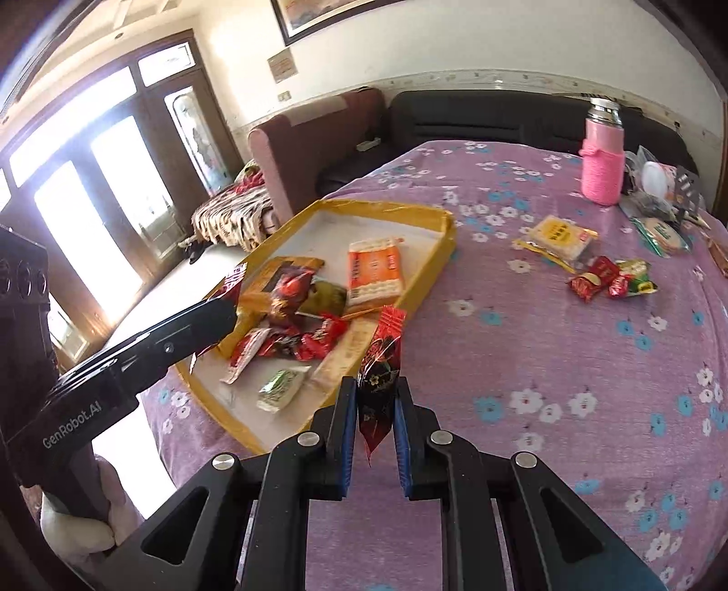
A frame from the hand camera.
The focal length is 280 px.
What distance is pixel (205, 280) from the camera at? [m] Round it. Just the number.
2.0
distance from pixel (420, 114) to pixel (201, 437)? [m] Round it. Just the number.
1.7
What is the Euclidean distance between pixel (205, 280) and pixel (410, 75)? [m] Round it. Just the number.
2.2
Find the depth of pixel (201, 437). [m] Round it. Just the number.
0.2
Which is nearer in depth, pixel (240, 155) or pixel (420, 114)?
pixel (420, 114)
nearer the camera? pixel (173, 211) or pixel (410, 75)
pixel (410, 75)
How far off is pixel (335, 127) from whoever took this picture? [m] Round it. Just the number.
1.3
